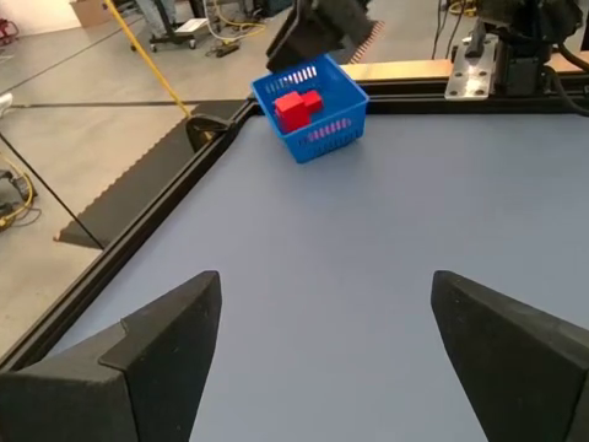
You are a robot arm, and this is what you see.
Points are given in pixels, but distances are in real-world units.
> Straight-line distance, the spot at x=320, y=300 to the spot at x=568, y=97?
They're about 36.8 cm apart.
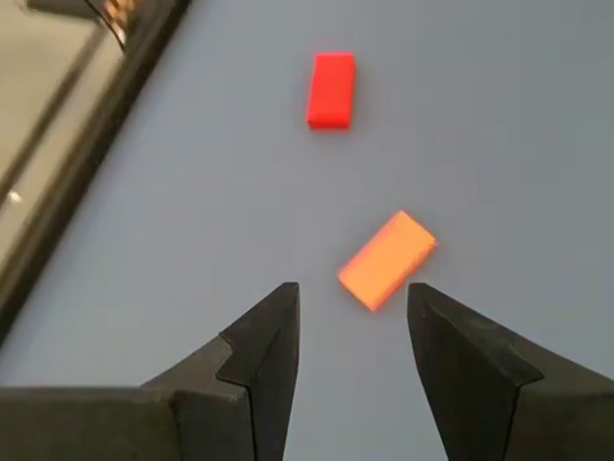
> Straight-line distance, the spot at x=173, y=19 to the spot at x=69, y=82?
They're about 148.5 cm apart.
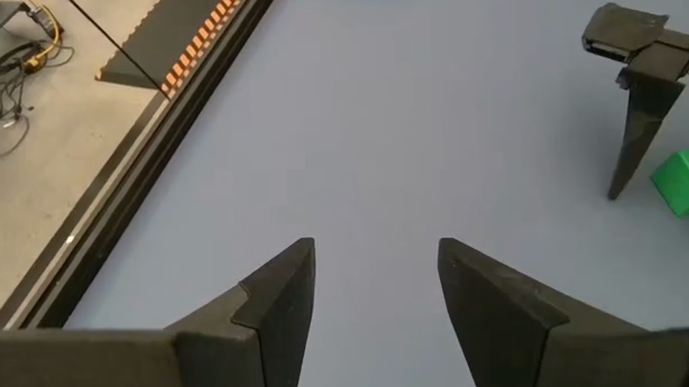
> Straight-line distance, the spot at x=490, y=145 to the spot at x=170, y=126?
They're about 26.4 cm apart.
